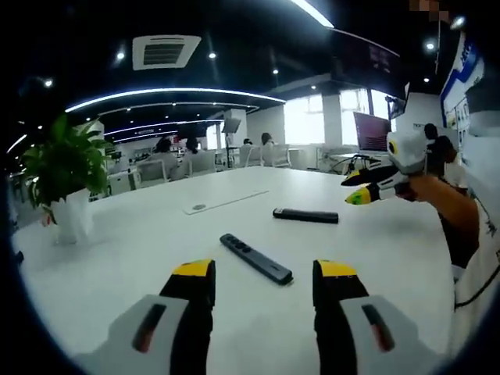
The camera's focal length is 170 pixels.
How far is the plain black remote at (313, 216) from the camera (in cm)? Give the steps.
Actual span ≈ 14.9 cm
Opposite edges: (272, 213), (339, 218)
Span in the image = √((339 - 272)² + (218 - 213)²) = 67 px
Distance from the camera = focal length · actual span / span in the image = 170 · 14.9 / 67 = 37.8 cm
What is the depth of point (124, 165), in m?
3.82
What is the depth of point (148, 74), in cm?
218.9
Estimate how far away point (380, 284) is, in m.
0.14
